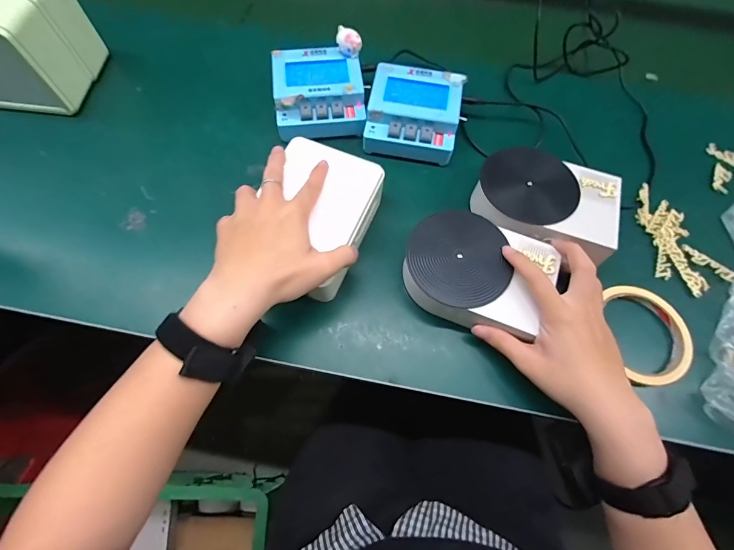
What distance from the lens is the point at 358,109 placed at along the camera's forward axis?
42.0cm

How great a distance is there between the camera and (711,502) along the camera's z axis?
748 mm

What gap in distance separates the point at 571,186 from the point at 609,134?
0.158 meters

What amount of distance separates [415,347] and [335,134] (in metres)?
0.262

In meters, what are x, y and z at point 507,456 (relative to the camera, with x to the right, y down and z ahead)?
(0.162, 0.209, 0.417)

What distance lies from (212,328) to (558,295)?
27.4 cm

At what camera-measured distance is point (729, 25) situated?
59.1 cm

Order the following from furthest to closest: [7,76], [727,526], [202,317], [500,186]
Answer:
1. [727,526]
2. [7,76]
3. [500,186]
4. [202,317]

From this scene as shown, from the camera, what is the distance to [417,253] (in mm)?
342

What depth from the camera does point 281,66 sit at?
418 millimetres

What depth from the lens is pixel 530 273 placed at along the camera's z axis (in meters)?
0.312

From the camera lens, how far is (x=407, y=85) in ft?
1.368

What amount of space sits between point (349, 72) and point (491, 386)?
37.3 cm

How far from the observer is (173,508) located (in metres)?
0.753

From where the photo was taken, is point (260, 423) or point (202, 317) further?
point (260, 423)

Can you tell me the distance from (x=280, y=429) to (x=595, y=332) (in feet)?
2.780

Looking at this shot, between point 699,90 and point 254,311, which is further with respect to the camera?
point 699,90

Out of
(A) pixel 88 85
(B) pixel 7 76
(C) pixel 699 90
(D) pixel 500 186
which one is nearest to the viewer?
(D) pixel 500 186

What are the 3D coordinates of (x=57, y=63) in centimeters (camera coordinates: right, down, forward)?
(-34.8, -23.8, 40.7)

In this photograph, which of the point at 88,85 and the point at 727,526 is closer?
the point at 88,85

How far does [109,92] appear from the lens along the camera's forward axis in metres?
0.459

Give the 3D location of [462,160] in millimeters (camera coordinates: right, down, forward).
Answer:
(113, -136, 430)

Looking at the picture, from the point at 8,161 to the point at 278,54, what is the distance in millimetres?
343
